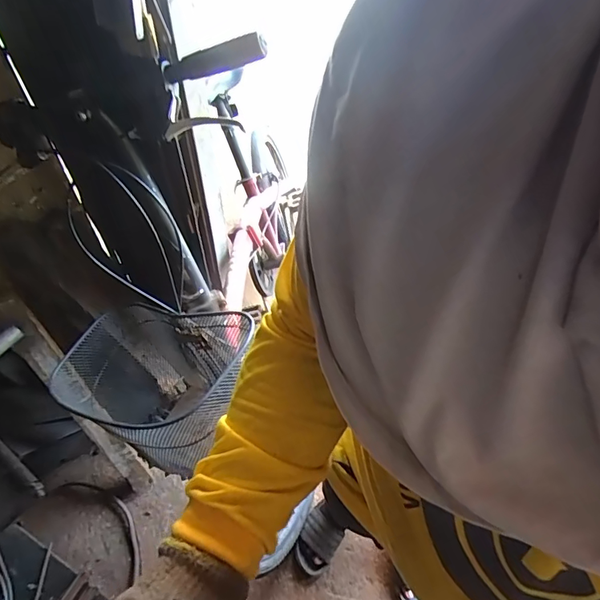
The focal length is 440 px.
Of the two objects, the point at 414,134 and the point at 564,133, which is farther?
the point at 414,134

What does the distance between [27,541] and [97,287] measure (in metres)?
0.48

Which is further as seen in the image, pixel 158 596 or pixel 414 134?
pixel 158 596

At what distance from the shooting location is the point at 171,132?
20.44 inches

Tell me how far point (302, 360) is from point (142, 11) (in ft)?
1.36

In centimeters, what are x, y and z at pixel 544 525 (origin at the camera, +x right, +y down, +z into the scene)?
(10.4, 9.6, 18.5)

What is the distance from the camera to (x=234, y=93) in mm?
1133

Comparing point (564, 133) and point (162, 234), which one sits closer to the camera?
point (564, 133)

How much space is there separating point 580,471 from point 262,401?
8.21 inches

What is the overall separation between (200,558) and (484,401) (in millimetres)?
218

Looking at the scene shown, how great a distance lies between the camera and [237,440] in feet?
1.09

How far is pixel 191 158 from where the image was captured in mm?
670

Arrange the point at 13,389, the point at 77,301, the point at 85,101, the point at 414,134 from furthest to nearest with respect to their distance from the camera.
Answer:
the point at 13,389, the point at 77,301, the point at 85,101, the point at 414,134

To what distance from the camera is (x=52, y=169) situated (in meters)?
0.85

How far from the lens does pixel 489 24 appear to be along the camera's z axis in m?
0.16

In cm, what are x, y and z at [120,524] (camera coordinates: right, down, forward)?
(-46.1, 57.5, 111.7)

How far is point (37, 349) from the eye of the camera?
899 millimetres

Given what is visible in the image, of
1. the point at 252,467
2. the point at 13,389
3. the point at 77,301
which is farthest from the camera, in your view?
the point at 13,389

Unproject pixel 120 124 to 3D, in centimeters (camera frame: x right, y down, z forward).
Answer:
(-24.7, -24.2, 60.0)

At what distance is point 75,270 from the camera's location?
0.89 m

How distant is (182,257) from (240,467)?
1.607ft

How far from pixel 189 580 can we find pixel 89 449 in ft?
3.47

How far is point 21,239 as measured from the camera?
823 millimetres
